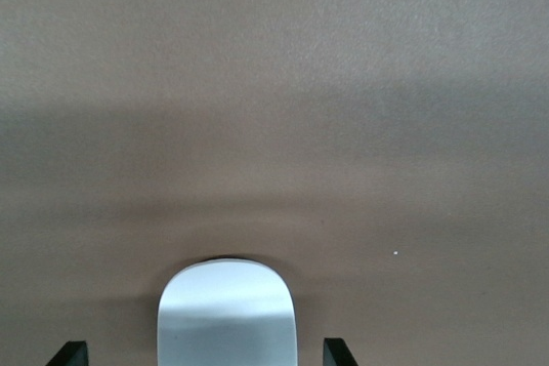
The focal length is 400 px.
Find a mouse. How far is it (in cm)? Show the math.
Location: (225, 320)
Opposite edges: (158, 348), (296, 348)
Size in the image = 296 − 158 = 138 px
Actual size ≈ 5.8 cm
Distance = focal length × actual size / size in the image = 400 × 5.8 / 138 = 16.8 cm
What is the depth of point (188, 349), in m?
0.165
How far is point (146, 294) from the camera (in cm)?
17.1
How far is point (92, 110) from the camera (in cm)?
14.9
